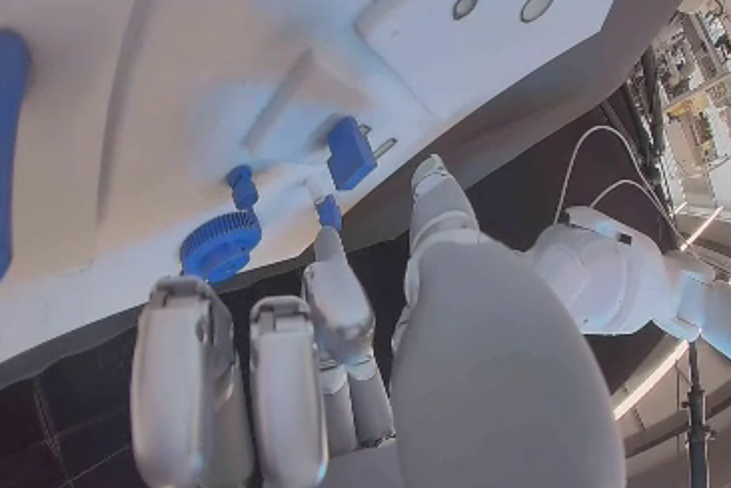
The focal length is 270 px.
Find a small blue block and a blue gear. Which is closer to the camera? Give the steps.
Small blue block: pixel (350, 161), depth ≈ 12.6 cm
Blue gear: pixel (220, 247), depth ≈ 15.3 cm
Compare the depths: 12.6 < 15.3
Closer to the camera: small blue block
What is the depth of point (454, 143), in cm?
27.7
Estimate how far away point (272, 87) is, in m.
0.090
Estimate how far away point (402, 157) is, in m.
0.231
